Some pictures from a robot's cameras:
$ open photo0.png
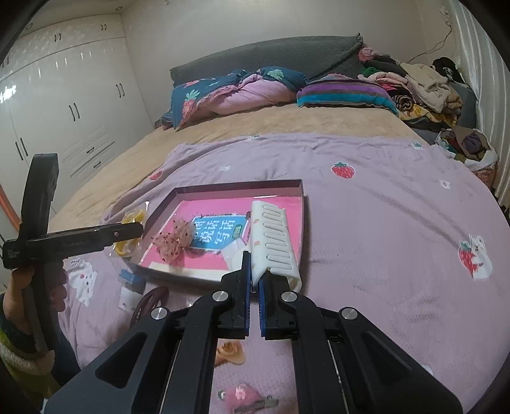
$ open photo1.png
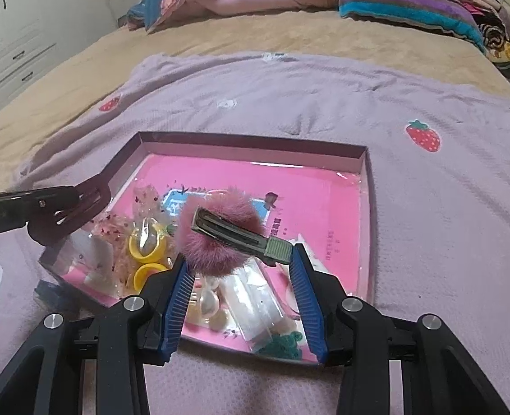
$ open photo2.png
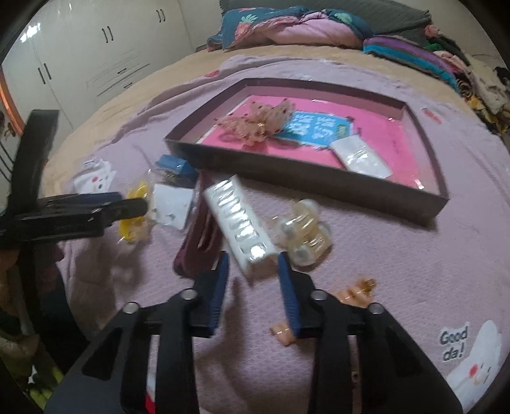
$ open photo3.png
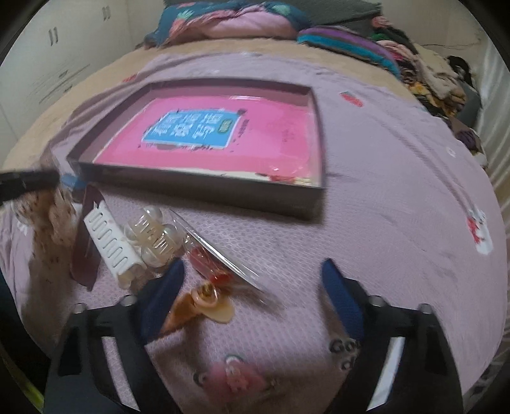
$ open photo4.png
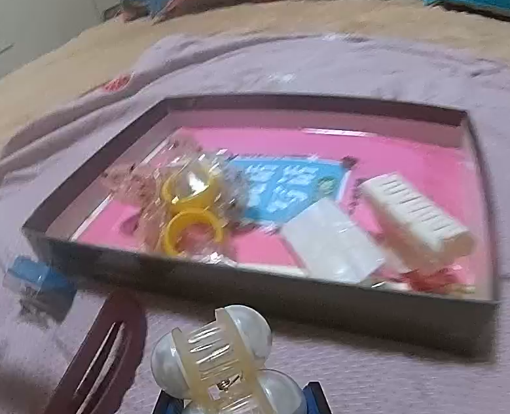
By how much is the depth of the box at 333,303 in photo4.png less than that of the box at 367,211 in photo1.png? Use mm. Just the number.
62

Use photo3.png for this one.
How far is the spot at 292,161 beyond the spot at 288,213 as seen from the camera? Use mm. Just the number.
38

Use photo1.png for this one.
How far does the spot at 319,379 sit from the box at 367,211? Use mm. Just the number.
156

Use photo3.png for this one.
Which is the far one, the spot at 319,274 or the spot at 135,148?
spot at 135,148

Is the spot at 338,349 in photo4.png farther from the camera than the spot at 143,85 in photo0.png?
No

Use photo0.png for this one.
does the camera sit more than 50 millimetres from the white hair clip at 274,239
Yes

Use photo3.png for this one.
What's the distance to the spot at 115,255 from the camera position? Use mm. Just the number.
115

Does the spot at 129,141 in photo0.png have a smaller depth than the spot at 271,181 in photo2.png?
No

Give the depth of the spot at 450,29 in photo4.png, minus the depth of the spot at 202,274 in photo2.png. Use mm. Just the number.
657

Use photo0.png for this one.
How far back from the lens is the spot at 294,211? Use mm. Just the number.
359

